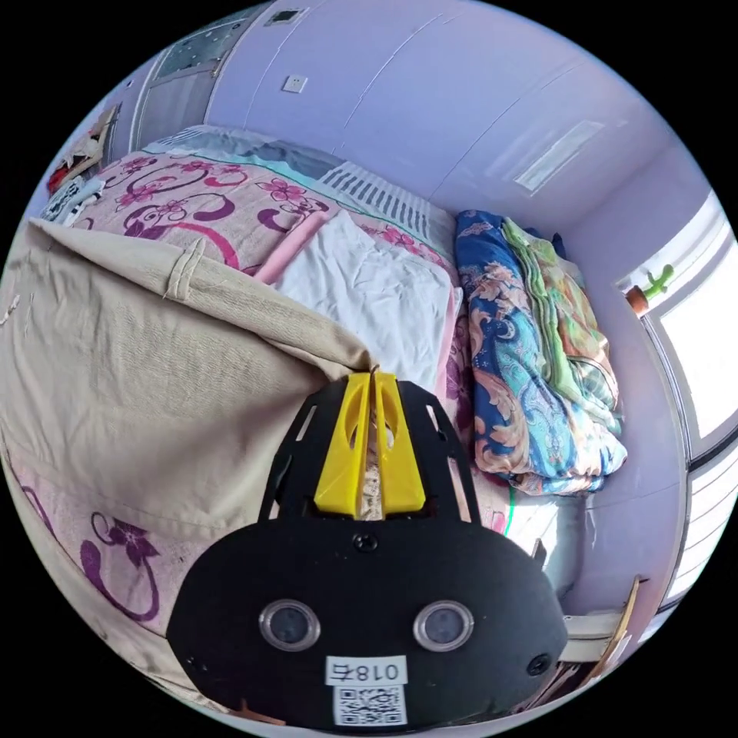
Next, the distance between pixel (530, 297) and pixel (262, 211). Use inches. Tell me briefly.
Somewhere around 23.6 inches.
Between pixel (262, 211) and pixel (449, 231), which is nearer the lens? Tell me briefly.
Pixel (262, 211), by the look of it.
How much is the distance from pixel (407, 464) to pixel (449, 231), in inches? Answer in a sentence.
My estimate is 35.4 inches.
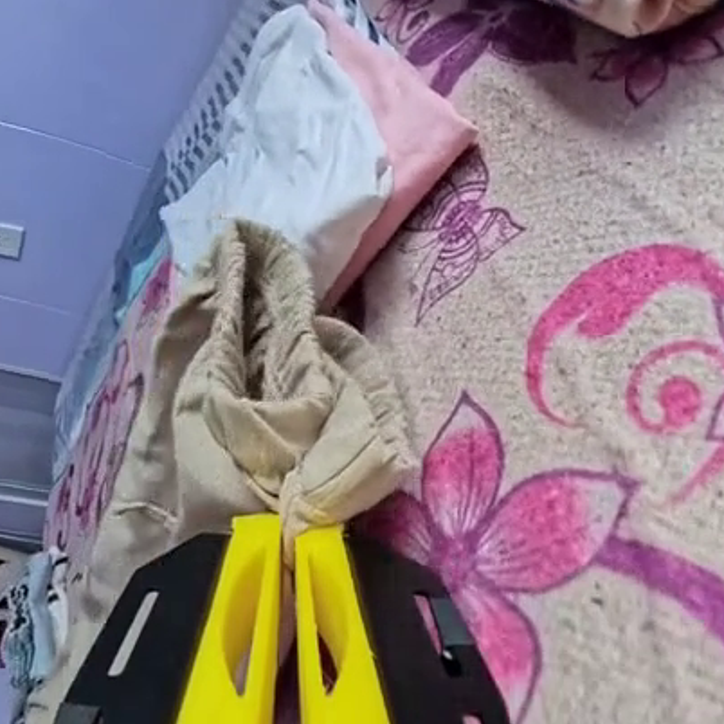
Next, the distance between pixel (528, 589) and pixel (132, 222). Use inches. Tell me briefly.
Somewhere around 46.7 inches.
Between pixel (132, 222) and pixel (528, 589), which is nearer the lens? Tell me briefly.
Pixel (528, 589), by the look of it.
How much is the distance from pixel (492, 162) to pixel (89, 479), in inches? Answer in a sentence.
My estimate is 29.6 inches.
